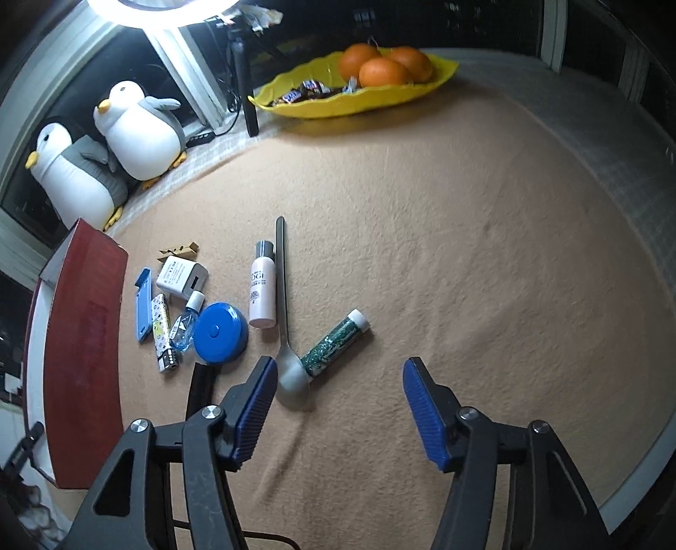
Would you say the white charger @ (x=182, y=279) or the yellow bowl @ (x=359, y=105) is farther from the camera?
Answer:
yellow bowl
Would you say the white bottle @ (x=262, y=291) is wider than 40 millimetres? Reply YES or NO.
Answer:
NO
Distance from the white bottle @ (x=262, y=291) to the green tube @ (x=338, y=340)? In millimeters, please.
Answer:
68
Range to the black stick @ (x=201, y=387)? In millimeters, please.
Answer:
176
